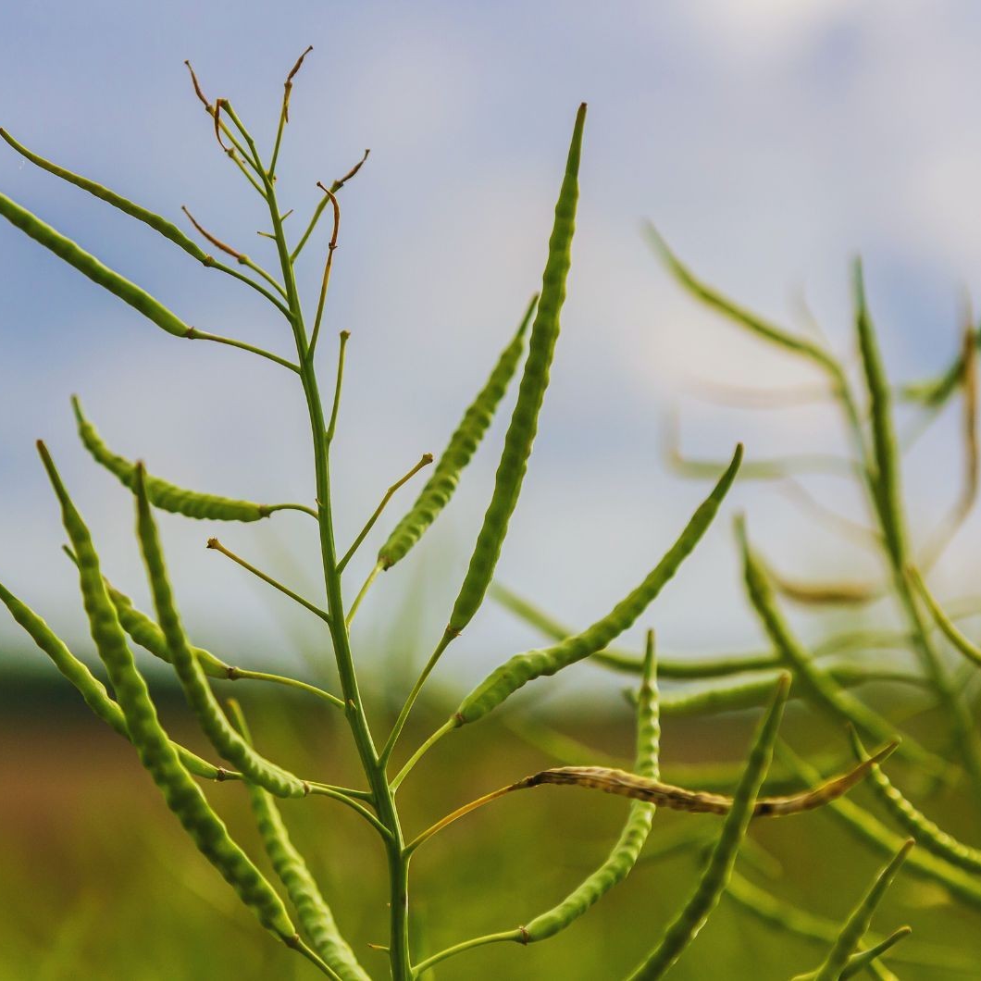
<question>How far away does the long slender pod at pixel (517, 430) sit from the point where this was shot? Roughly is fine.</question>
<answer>Approx. 23 centimeters.</answer>
